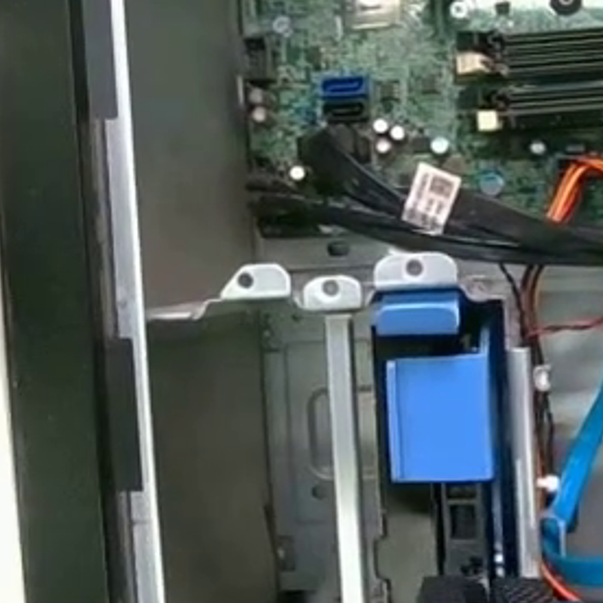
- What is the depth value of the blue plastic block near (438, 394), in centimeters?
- ~18.1 cm.
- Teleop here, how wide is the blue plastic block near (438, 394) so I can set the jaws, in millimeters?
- ~22 mm.
